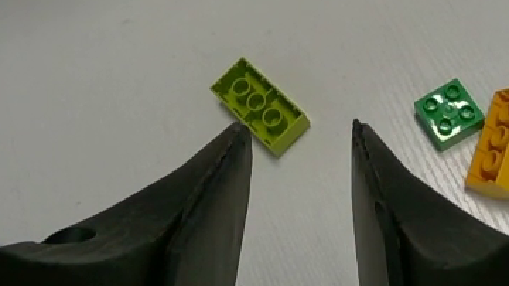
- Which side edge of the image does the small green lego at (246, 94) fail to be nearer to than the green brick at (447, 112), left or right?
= right
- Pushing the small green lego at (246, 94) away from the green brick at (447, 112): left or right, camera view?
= left
